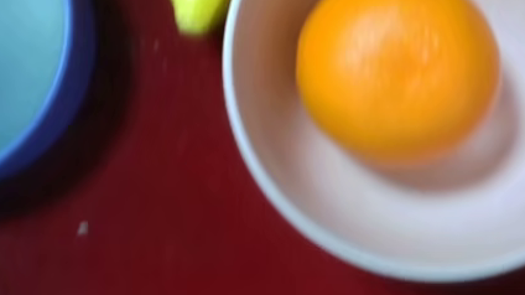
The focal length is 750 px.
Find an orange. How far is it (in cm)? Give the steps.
Position in the image: (399, 53)
Edges: (321, 1), (473, 128)
Apparent span = √((473 − 321)² + (128 − 1)²) = 198 px
Real span ≈ 7.2 cm
Distance from the camera = focal length × real span / apparent span = 750 × 7.2 / 198 = 27.3 cm
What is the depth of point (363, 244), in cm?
27.9
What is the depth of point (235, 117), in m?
0.27
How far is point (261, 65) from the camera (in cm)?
28.3
